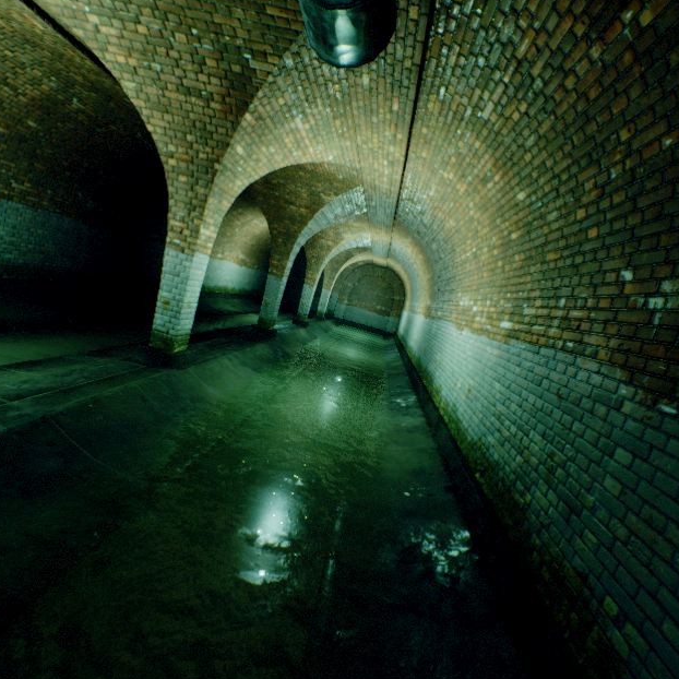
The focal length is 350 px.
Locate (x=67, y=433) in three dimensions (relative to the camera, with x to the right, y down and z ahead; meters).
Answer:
(-2.63, 0.91, 3.36)

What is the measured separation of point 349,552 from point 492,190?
179 inches

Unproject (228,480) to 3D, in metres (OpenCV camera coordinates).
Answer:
(-1.25, 1.59, 3.91)

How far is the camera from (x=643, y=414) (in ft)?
6.51

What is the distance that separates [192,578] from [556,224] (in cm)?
436

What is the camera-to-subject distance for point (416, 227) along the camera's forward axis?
382 inches

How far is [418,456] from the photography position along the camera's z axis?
5165mm

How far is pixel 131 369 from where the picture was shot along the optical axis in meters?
5.07

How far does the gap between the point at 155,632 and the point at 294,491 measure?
197cm

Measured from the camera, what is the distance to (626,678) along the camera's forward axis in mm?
1669

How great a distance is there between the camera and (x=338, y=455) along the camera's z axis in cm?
525

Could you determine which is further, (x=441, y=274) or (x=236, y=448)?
(x=441, y=274)

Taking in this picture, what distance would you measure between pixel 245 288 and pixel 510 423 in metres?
19.3

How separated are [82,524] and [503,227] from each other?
5.42 m

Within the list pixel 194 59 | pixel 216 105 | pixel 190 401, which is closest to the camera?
pixel 194 59

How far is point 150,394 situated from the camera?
4643mm

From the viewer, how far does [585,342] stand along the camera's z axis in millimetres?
2678

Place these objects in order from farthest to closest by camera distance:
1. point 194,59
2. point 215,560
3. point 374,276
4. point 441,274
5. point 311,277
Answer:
point 374,276 > point 311,277 > point 441,274 > point 194,59 > point 215,560

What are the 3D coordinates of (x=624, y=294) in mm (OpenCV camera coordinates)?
(1918, -304, 2356)

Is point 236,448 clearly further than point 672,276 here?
Yes

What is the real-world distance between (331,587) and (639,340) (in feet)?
9.10

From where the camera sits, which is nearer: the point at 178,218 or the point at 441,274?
the point at 178,218

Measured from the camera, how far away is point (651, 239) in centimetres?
218
